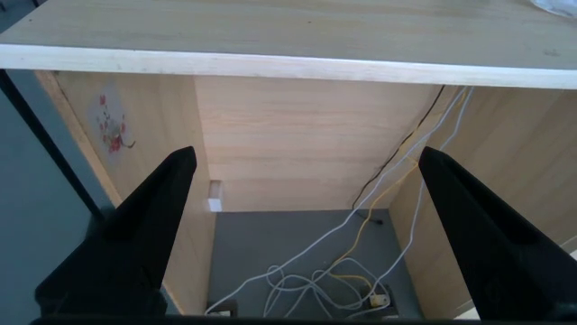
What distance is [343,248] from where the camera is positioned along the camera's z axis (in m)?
1.135

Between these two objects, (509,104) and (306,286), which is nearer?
(509,104)

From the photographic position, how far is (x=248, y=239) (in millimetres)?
1126

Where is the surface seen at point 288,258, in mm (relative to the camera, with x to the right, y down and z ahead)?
(9, 324, 1097)

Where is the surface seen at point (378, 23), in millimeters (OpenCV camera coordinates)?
(86, -139, 271)

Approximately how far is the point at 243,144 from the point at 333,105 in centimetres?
29.9

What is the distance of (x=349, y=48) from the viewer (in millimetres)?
237

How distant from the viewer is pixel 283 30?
0.811 feet

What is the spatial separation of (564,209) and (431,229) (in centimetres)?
42.3

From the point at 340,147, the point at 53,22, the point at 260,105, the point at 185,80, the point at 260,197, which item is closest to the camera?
the point at 53,22

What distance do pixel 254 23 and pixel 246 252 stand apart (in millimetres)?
955

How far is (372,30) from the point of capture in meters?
0.262

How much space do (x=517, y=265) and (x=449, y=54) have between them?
0.222 meters

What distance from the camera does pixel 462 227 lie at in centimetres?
10.0

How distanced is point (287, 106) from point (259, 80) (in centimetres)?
11.1

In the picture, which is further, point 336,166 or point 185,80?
point 336,166

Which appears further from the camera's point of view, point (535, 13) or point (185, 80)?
point (185, 80)

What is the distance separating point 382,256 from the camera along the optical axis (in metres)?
1.132

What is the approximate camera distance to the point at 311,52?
0.225 metres

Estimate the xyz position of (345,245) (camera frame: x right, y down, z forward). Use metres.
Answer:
(0.231, 0.286, 1.145)

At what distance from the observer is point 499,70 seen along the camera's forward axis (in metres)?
0.240

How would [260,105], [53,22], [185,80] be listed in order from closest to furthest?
[53,22]
[185,80]
[260,105]

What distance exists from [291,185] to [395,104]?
458mm
